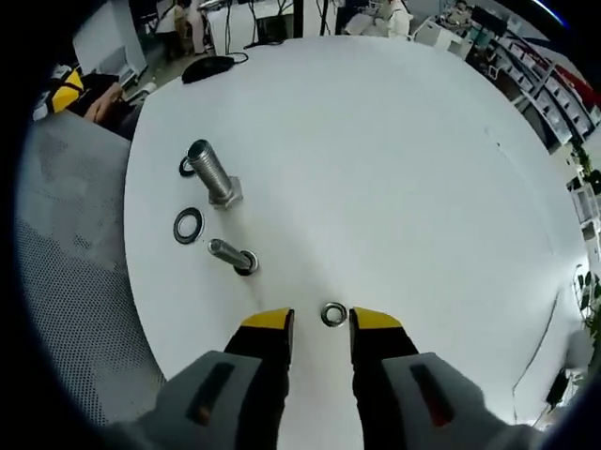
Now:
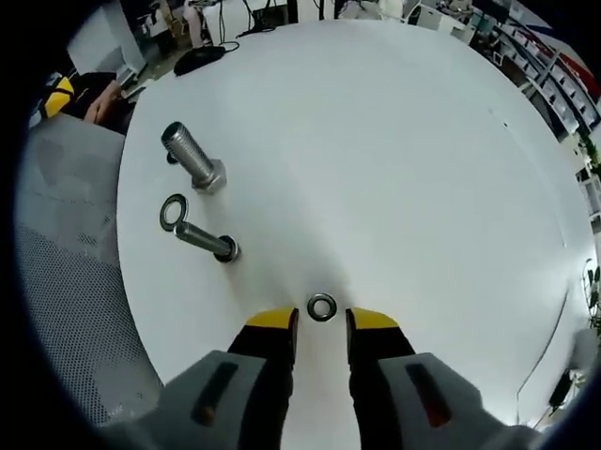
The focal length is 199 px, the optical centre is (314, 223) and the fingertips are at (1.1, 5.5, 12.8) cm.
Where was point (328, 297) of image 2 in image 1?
[340, 306]
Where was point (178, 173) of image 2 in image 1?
[192, 187]
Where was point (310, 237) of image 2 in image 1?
[322, 252]
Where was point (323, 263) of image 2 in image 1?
[333, 275]
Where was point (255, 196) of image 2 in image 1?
[272, 214]
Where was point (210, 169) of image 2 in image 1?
[229, 186]
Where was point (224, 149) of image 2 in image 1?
[237, 163]
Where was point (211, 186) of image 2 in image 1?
[229, 202]
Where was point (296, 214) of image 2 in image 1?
[309, 231]
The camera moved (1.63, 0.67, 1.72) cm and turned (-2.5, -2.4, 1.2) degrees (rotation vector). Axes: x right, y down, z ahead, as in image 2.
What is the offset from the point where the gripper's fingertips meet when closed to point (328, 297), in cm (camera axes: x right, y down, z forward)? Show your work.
In image 1: (340, 306)
Lens distortion: small
Without the rotation = (340, 306) rotated by (2.5, 2.4, -1.2) degrees = (350, 296)
Disparity in x = 350 − 328 = 22 px
Pixels from centre = 350 − 314 = 36 px
Depth = (focal length × move right − pixels from centre × move ahead) / disparity = (199 × 1.63 − 36 × 1.72) / 22 = (324.37 − 61.92) / 22 = 262.45 / 22 = 11.9 cm
Right of the camera ≈ 0.9 cm
Down from the camera ≈ 4.7 cm
Offset = (right, down, depth) − fingertips = (0.9, 4.7, 11.9) − (1.1, 5.5, 12.8) = (-0.2, -0.8, -0.9) cm
Is that point where the fingertips would close? yes
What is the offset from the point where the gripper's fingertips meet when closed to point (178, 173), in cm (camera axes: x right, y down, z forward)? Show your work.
In image 1: (192, 187)
Lens distortion: too large to triangulate
Depth by eye ≈ 15.9 cm
Right of the camera ≈ -13.4 cm
Down from the camera ≈ -4.9 cm
Offset = (right, down, depth) − fingertips = (-13.4, -4.9, 15.9) − (1.1, 5.5, 12.8) = (-14.5, -10.4, 3.1) cm
Is that point where the fingertips would close? no
